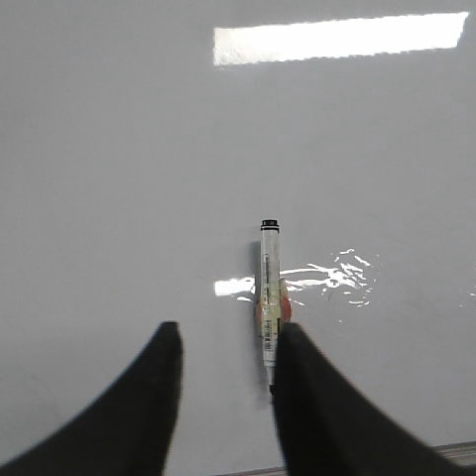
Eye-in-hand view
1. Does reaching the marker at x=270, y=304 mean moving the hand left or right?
Right.
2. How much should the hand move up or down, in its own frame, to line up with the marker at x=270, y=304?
Down: 0.132 m.
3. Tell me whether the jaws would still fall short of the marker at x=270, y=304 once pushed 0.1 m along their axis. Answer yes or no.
Yes.
